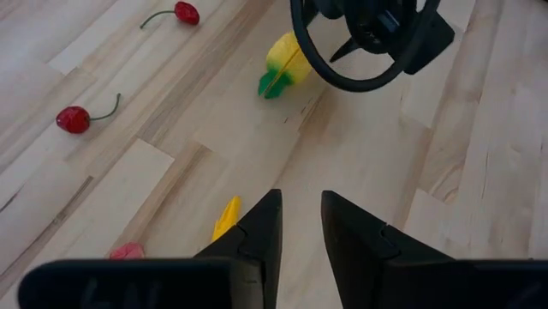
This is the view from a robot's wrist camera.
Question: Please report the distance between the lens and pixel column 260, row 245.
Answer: It's about 64 mm away.

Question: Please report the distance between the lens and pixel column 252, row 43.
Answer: It's about 329 mm away.

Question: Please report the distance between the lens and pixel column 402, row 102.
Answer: It's about 342 mm away.

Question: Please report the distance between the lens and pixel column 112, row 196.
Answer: It's about 244 mm away.

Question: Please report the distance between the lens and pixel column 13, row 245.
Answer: It's about 218 mm away.

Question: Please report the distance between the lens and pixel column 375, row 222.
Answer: It's about 77 mm away.

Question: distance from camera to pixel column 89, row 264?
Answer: It's 35 mm away.

